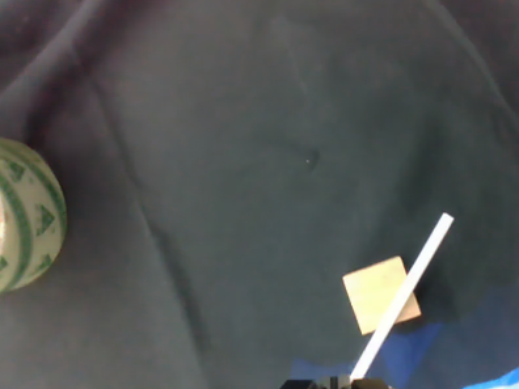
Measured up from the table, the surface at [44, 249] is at 1.8 cm.
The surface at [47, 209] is 2.0 cm above the table.
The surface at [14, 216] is 5.0 cm above the table.
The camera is 31.1 cm above the table.
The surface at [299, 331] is 0.0 cm above the table.
